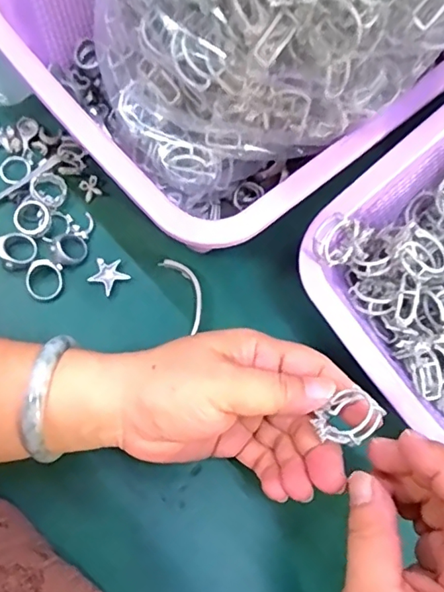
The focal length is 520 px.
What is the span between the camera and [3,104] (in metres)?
0.372

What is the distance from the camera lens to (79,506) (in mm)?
291

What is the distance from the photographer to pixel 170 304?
0.341 meters

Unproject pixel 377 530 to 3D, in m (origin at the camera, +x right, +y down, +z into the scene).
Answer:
(0.066, 0.100, 0.217)

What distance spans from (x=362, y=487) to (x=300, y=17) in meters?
0.196

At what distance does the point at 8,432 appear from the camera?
25.7 cm

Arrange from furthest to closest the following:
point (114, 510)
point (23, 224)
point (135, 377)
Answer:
1. point (23, 224)
2. point (114, 510)
3. point (135, 377)

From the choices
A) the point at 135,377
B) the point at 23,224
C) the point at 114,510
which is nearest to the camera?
the point at 135,377

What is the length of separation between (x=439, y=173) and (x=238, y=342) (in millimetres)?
153

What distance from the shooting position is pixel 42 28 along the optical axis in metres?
0.352

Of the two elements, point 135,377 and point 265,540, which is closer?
point 135,377

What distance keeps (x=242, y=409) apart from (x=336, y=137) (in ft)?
0.512

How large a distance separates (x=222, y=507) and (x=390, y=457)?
0.109 meters

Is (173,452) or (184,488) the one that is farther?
(184,488)

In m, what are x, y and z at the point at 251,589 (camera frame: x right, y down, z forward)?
(0.017, 0.170, 0.284)

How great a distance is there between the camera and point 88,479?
29.2 centimetres

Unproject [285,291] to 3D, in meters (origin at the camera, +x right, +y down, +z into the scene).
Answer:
(0.040, -0.001, 0.351)

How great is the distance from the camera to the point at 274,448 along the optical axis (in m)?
0.274

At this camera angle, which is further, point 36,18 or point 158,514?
point 36,18

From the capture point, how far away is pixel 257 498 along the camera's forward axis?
0.988 feet

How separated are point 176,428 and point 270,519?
0.105 m

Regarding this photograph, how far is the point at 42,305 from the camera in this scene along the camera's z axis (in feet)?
1.084

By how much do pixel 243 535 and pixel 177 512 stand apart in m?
0.041
